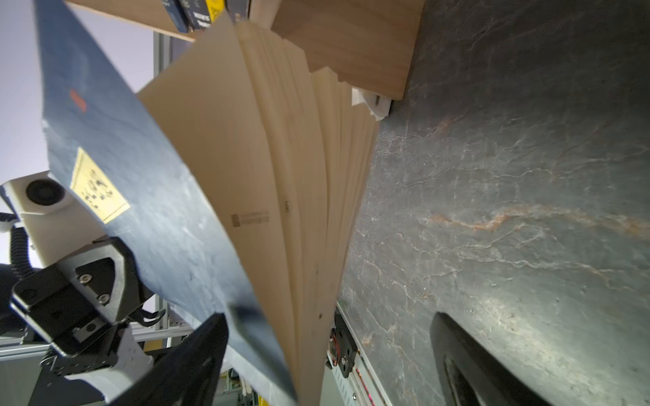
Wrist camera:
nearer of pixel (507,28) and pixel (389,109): Pixel (507,28).
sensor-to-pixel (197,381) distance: 3.1 inches.
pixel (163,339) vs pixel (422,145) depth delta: 15.6 inches.
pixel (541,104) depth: 7.0 inches.
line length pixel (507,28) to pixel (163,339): 38.5 inches.
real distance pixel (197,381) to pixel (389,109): 14.1 inches.
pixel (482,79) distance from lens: 8.8 inches.
